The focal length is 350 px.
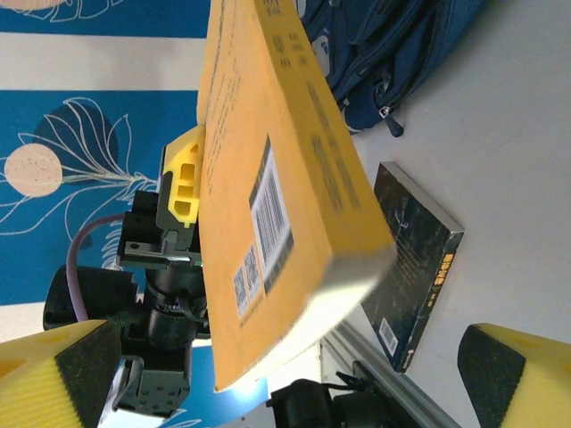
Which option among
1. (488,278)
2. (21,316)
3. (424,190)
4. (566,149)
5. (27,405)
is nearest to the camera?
(27,405)

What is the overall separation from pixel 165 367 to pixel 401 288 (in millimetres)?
259

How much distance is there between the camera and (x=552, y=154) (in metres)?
0.22

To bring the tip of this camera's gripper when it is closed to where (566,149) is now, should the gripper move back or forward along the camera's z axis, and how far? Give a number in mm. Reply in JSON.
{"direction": "forward", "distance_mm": 119}

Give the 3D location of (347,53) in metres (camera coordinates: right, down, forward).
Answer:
(0.071, -0.179, 0.390)

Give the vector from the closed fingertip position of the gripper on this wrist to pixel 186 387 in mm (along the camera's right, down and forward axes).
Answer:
(-89, 122, 219)

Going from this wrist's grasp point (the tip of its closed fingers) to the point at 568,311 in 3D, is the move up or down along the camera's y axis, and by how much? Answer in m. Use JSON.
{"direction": "down", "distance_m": 0.027}

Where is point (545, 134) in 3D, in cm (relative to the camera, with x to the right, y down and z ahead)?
(17.0, -5.2, 22.5)

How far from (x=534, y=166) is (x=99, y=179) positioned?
69.7cm

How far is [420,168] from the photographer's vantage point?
1.201ft

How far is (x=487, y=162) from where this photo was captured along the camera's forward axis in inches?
10.81

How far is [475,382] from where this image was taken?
0.285 ft

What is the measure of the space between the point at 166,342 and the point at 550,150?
319 mm

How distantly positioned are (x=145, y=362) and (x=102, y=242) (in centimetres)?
46.5

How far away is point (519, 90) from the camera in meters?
0.24

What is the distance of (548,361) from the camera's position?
2.73 inches

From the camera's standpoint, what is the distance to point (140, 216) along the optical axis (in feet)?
0.82

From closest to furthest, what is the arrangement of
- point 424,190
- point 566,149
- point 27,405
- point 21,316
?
point 27,405, point 566,149, point 424,190, point 21,316

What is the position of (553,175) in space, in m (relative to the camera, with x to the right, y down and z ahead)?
(0.172, -0.025, 0.221)

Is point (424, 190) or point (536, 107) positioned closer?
point (536, 107)

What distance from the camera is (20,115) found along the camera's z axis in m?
0.66

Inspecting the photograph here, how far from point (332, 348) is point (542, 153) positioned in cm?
57.9

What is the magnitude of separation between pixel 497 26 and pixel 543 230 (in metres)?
0.15

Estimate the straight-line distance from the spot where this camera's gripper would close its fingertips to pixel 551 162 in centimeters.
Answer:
22.3

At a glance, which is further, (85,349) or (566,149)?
(566,149)

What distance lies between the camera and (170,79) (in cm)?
71.0

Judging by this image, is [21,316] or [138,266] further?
[21,316]
